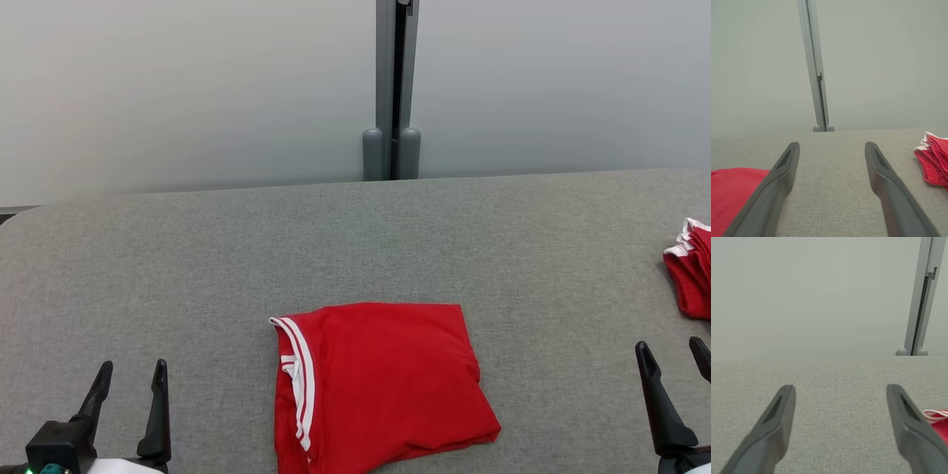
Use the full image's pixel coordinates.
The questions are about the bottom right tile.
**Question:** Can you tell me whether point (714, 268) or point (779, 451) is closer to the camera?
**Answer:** Point (779, 451).

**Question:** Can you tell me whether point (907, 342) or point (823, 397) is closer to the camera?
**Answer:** Point (823, 397).

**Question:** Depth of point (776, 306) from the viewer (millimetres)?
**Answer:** About 761 millimetres.

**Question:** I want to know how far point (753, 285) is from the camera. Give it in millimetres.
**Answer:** About 734 millimetres.

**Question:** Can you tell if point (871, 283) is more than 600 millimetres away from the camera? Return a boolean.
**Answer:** True

